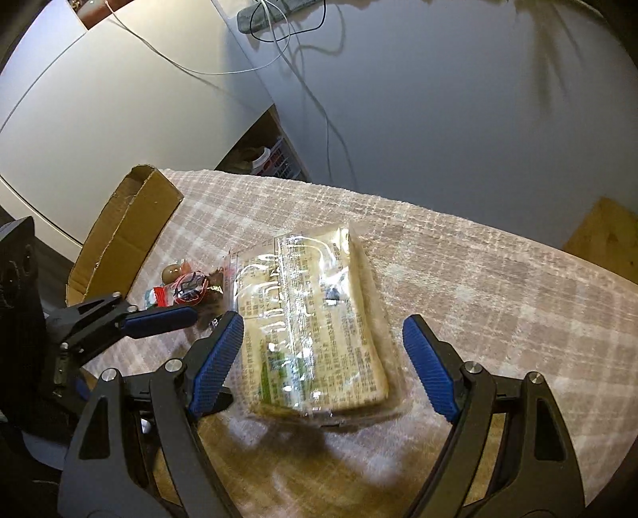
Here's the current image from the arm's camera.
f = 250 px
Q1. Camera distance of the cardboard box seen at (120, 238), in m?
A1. The cardboard box seen at (120, 238) is at a depth of 0.231 m.

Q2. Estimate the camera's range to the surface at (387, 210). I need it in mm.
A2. The distance between the lens and the surface at (387, 210) is 179 mm.

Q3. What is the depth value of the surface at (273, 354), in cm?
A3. The surface at (273, 354) appears at a camera distance of 12.3 cm.

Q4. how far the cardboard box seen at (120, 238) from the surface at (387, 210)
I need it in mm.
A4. Taking depth into account, the cardboard box seen at (120, 238) and the surface at (387, 210) are 305 mm apart.

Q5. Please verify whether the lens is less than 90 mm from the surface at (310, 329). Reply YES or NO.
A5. NO

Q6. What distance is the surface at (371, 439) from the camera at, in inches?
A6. From the lens, the surface at (371, 439) is about 4.3 in away.

